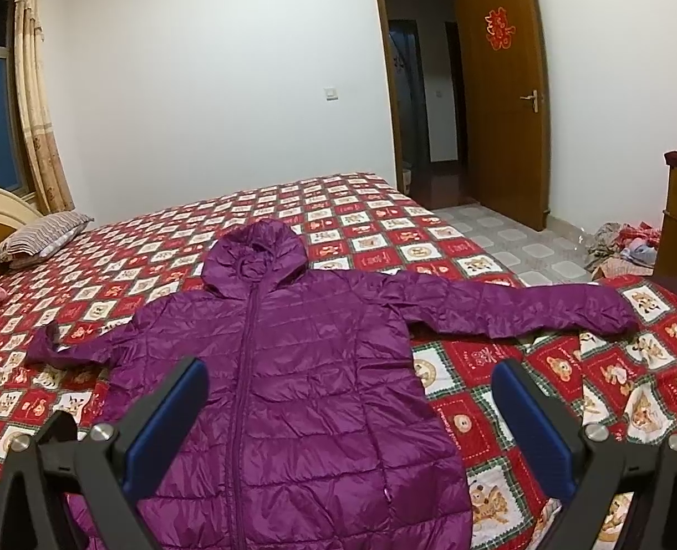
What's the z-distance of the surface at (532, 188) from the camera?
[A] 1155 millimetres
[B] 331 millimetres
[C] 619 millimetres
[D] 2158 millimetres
D
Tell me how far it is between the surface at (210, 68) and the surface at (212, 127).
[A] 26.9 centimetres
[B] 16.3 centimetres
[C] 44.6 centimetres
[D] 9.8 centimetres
C
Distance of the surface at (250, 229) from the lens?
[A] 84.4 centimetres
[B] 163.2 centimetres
A
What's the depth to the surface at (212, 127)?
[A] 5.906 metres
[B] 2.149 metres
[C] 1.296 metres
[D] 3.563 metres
B
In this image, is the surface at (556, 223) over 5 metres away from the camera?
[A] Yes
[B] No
B
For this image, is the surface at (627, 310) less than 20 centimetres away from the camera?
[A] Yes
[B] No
B
